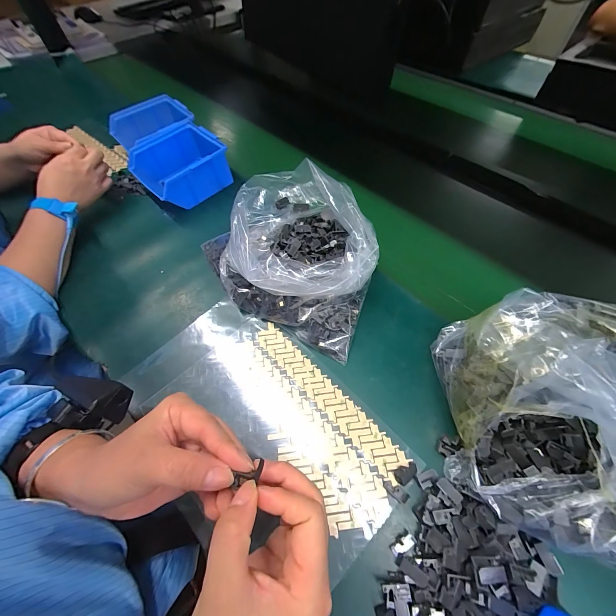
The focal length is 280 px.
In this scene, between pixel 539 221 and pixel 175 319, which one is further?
pixel 539 221

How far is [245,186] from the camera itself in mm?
350

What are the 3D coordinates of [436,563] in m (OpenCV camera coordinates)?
(0.104, 0.206, 0.228)

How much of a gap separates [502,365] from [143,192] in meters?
0.58

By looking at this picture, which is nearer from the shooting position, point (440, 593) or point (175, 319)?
point (440, 593)

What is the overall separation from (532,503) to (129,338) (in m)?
0.44

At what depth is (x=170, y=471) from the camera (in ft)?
0.54

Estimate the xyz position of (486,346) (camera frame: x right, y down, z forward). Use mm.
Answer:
(164, 35, 258)

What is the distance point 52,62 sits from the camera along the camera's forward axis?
744mm

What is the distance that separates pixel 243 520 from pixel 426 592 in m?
0.18

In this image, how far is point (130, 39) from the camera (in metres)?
0.83

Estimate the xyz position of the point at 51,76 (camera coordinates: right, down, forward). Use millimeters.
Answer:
(-648, -585, 713)

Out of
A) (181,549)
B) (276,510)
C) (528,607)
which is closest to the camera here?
(276,510)

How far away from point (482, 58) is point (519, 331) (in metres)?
0.99

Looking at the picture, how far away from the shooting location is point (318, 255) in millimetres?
363

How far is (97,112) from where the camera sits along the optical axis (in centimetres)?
65.8

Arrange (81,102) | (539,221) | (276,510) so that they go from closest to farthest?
1. (276,510)
2. (539,221)
3. (81,102)

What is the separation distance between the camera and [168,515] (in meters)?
0.30

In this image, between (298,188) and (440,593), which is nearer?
(440,593)

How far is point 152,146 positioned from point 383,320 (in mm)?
478

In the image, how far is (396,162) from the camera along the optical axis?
0.61 m

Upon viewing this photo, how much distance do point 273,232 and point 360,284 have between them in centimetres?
14.3

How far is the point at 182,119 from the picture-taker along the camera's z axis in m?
0.49
